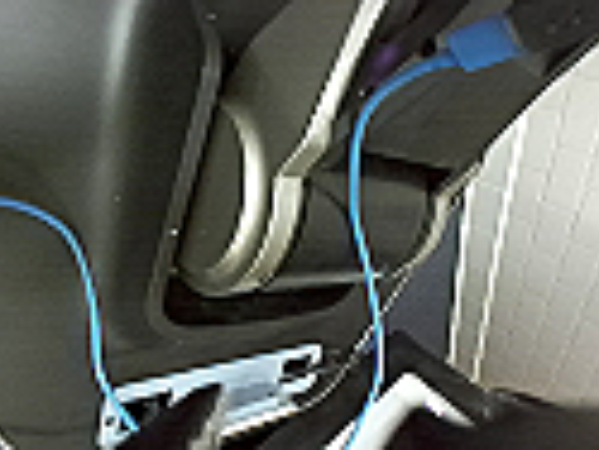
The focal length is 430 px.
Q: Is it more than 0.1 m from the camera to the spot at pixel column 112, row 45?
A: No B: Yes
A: B
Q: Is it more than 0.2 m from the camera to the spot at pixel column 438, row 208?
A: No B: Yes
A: B
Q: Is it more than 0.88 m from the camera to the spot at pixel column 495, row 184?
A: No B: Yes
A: B
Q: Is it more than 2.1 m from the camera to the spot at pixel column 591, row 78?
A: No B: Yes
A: A
